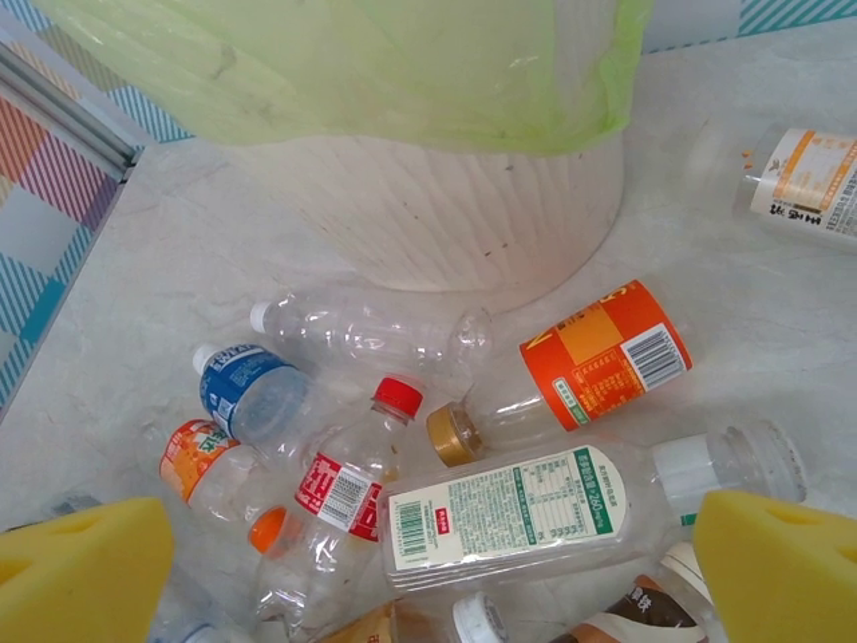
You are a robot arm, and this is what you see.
Operator: A tray lid slides in from the camera's right side. Which is hidden first: the orange-labelled bottle seen at (596,355) or the red-capped bottle seen at (342,489)?
[A] the orange-labelled bottle
[B] the red-capped bottle
Robot: [A]
Operator: Looking at this photo, which side of the red-capped bottle seen at (342,489) holds the orange-labelled bottle seen at (596,355), right or left?
[A] left
[B] right
Robot: [B]
Operator: If the photo were rotated 90 degrees clockwise, which would be further left: the red-capped bottle seen at (342,489) or the orange-labelled bottle seen at (596,355)?
[A] the orange-labelled bottle
[B] the red-capped bottle
Robot: [B]
Operator: Scanning the photo from top to bottom, which of the orange-labelled bottle seen at (596,355) or the red-capped bottle seen at (342,489) would you reach last?
[A] the red-capped bottle
[B] the orange-labelled bottle
Robot: [A]
